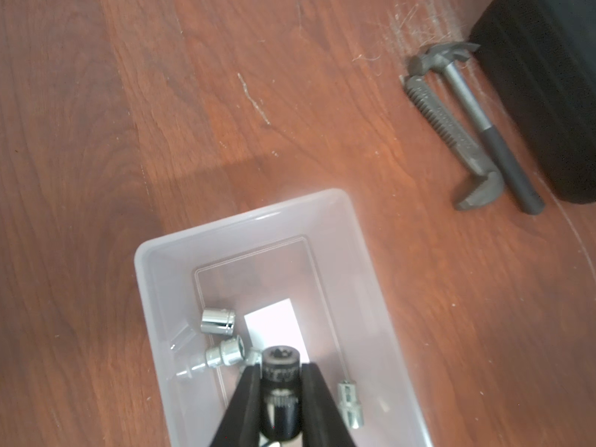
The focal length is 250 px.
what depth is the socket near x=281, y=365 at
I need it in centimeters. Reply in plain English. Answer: It's 8 cm away.
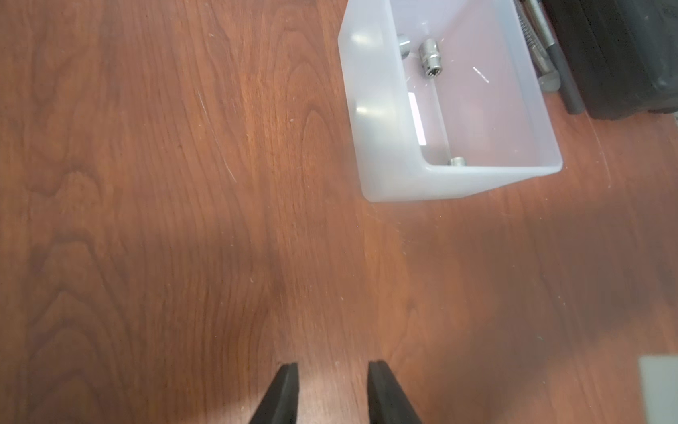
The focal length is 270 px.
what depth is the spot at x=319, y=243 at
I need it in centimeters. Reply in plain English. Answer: It's 17 cm away.
